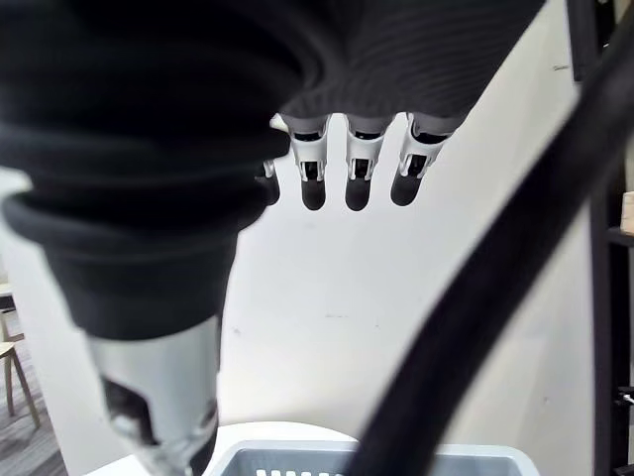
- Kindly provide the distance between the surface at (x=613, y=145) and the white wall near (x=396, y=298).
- The distance is about 0.475 m.
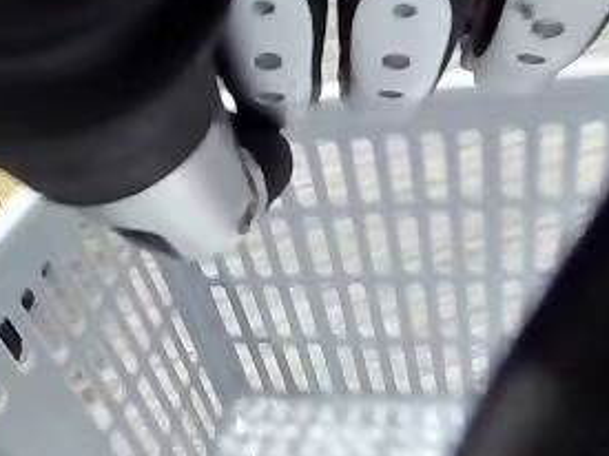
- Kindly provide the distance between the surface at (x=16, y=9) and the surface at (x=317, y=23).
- The distance is about 0.042 m.
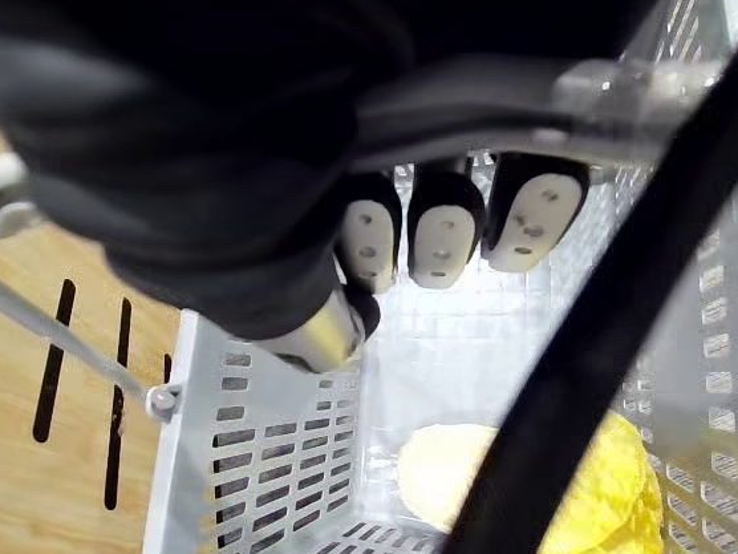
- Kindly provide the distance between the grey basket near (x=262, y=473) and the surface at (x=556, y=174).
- The distance is about 0.248 m.
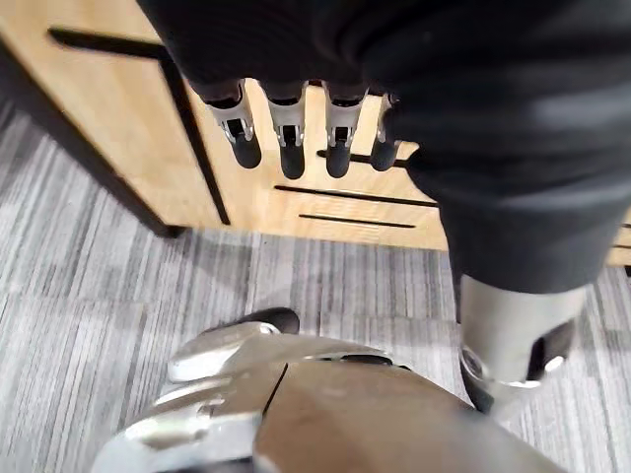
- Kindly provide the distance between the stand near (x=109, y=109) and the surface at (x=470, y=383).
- The distance is about 0.374 m.
